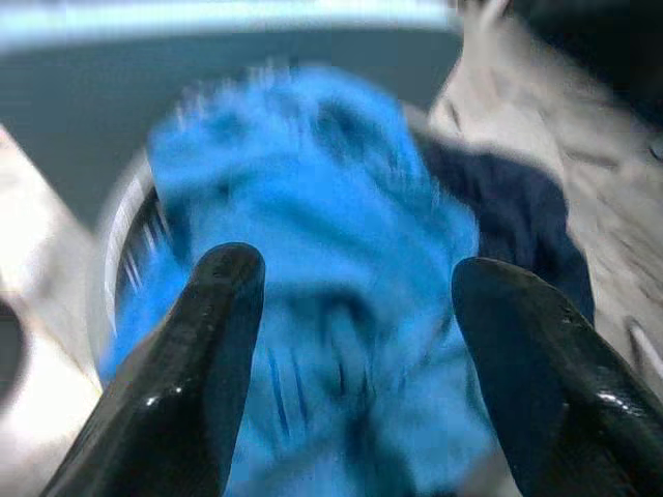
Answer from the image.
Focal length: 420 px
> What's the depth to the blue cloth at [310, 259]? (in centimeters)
17.3 cm.
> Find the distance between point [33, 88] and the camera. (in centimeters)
Maybe 27.0 cm.
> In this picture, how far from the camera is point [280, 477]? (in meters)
It's roughly 0.137 m from the lens.
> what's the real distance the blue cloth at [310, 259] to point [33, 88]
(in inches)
I'd say 9.3 in.
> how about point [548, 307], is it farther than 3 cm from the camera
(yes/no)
yes
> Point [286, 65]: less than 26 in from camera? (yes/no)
yes
